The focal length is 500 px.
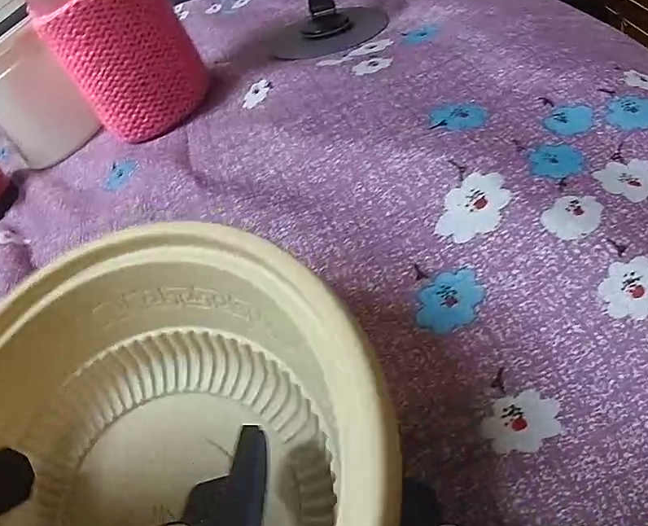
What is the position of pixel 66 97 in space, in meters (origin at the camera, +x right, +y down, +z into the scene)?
(-0.187, -0.126, 0.319)

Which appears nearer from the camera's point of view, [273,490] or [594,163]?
[273,490]

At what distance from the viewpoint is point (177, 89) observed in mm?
279

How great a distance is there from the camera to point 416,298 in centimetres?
15.1

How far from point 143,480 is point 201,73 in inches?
9.63

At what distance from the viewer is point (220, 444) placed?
13.3 centimetres

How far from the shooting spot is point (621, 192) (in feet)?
0.451

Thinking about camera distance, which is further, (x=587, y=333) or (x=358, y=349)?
(x=587, y=333)

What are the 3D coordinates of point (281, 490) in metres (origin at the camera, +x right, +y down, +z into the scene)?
(-0.011, 0.059, 0.121)

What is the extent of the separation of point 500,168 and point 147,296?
124mm

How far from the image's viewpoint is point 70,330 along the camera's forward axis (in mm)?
147

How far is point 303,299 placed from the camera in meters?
0.106

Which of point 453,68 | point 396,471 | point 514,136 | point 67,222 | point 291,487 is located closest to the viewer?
point 396,471

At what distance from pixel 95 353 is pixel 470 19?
0.798 feet

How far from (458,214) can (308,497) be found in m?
0.101

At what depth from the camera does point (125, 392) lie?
15.0 centimetres

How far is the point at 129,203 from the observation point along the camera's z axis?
0.810 feet

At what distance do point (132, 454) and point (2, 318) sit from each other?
62 millimetres

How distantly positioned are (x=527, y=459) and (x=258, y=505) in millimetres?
67

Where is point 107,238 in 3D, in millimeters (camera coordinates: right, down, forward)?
(-67, -8, 145)

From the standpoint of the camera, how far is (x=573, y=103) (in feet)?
0.559

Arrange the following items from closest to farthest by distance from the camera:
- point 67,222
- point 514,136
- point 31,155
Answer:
point 514,136
point 67,222
point 31,155

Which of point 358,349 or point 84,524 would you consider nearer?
point 358,349
